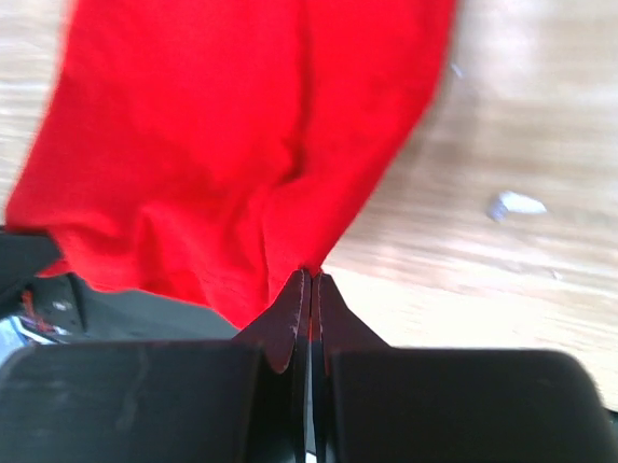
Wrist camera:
- So how far away from us is the spot at pixel column 615, row 196 in this picture?
Options: 16 cm | 7 cm
- 16 cm
- So how far away from us is the spot at pixel column 427, row 192 in this picture?
Options: 41 cm | 20 cm | 14 cm | 28 cm
- 20 cm
- So how far away from us is the spot at pixel column 365, row 267 in this picture?
Options: 23 cm | 49 cm | 11 cm
- 23 cm
- So how far away from us is the cloth at column 232, row 138 in this picture?
Options: 4 cm | 7 cm | 22 cm | 13 cm
- 22 cm
- So how far away from us is the spot at pixel column 160, row 137 in this picture?
Options: 103 cm | 11 cm | 23 cm | 48 cm
- 23 cm
- So how far away from us is the spot at pixel column 393, row 96 in this picture?
Options: 18 cm | 4 cm | 37 cm | 9 cm
- 18 cm
- Judging from the image, how far is the cloth at column 232, row 138 from the spot at pixel column 615, row 196?
Options: 17 cm | 25 cm
- 17 cm
- Find the distance between the spot at pixel column 175, row 312 and the spot at pixel column 393, row 96.
Options: 9 cm | 23 cm | 14 cm
- 23 cm
